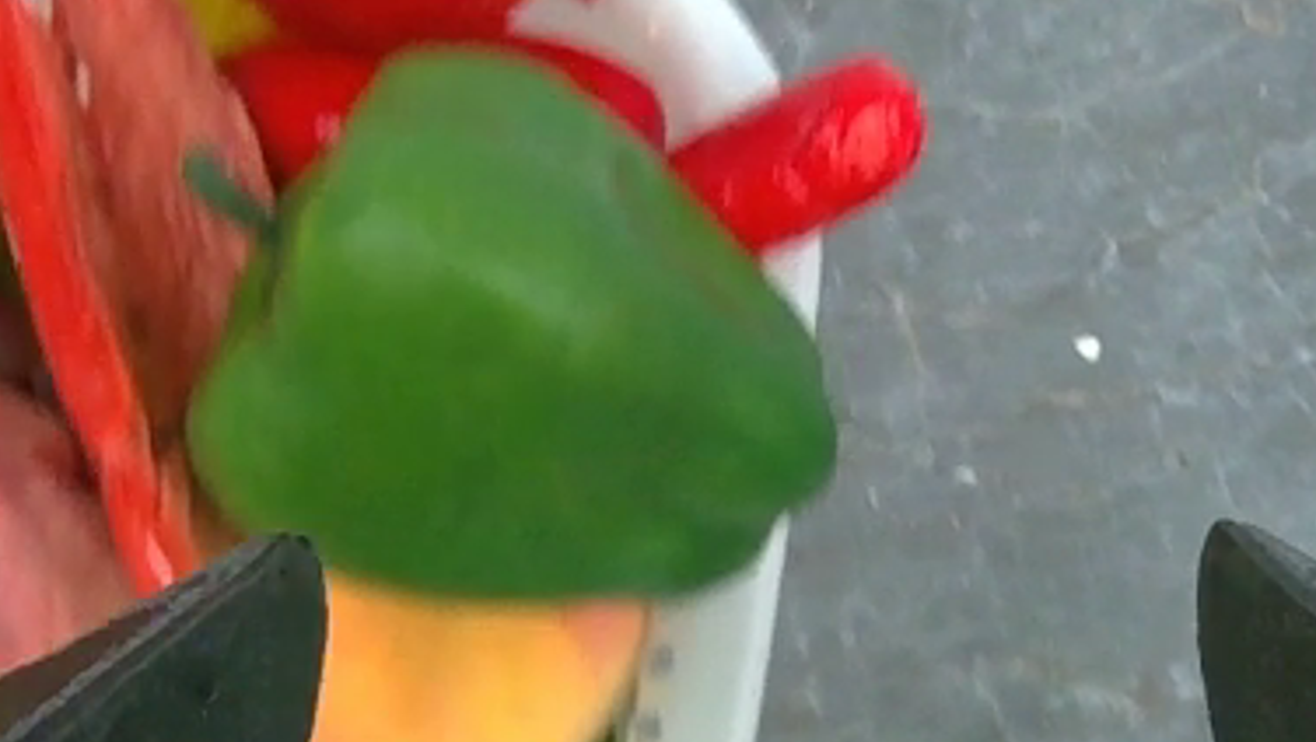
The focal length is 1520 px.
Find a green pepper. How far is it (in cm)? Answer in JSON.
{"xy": [509, 407], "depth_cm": 18.9}
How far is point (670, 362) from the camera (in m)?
0.196
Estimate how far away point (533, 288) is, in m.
0.184
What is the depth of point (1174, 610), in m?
0.420
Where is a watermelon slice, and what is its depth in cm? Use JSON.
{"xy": [99, 96], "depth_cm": 23.1}
